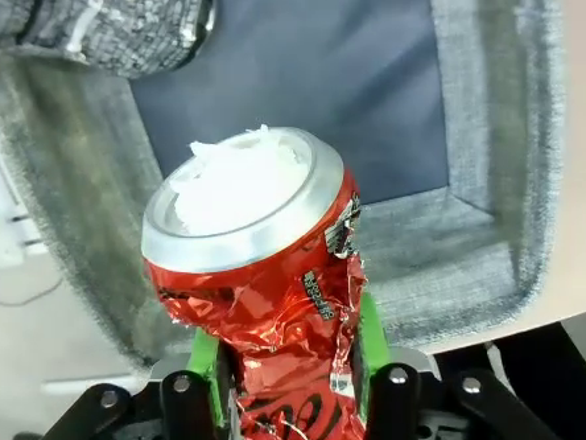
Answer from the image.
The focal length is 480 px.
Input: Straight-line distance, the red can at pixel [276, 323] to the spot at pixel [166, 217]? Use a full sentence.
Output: The distance separating the red can at pixel [276, 323] and the spot at pixel [166, 217] is roughly 0.037 meters.
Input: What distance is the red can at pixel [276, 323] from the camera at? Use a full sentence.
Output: Measured from the camera, the red can at pixel [276, 323] is 0.118 meters away.
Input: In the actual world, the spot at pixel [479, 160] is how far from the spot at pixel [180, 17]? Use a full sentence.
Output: The direct distance between the spot at pixel [479, 160] and the spot at pixel [180, 17] works out to 0.174 meters.
